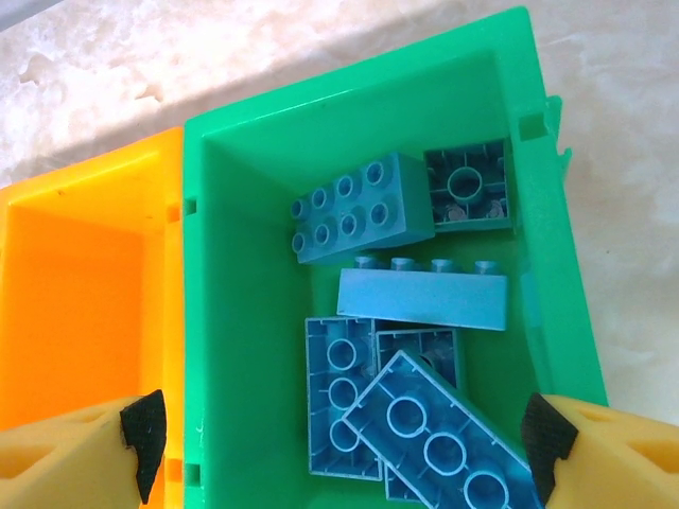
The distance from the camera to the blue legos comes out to seventeen centimetres.
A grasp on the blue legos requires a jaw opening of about three centimetres.
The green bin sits sixteen centimetres from the camera.
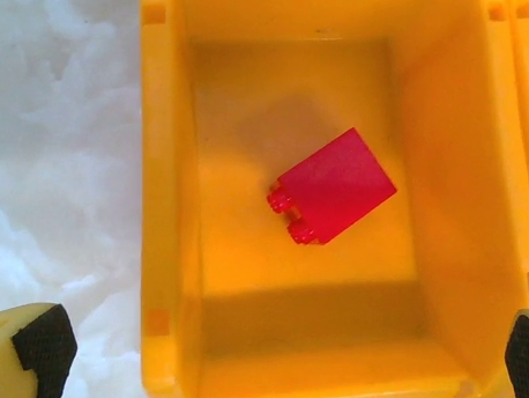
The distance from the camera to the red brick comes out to eighteen centimetres.
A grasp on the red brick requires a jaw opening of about four centimetres.
